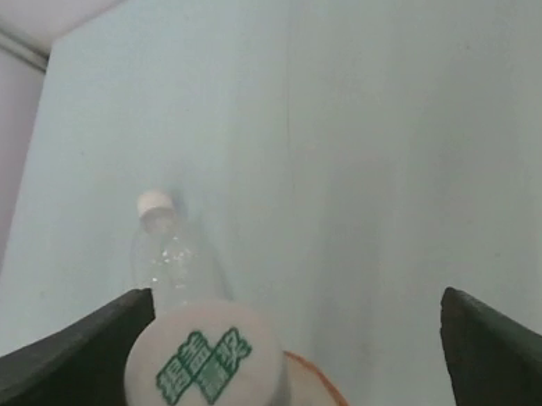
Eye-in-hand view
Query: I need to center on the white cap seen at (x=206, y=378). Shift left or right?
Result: I'm going with left.
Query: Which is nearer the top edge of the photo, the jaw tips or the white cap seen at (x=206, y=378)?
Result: The jaw tips are closer to the top edge than the white cap seen at (x=206, y=378).
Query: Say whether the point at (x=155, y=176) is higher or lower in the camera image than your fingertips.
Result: In the camera image, the point at (x=155, y=176) appears higher than the fingertips.
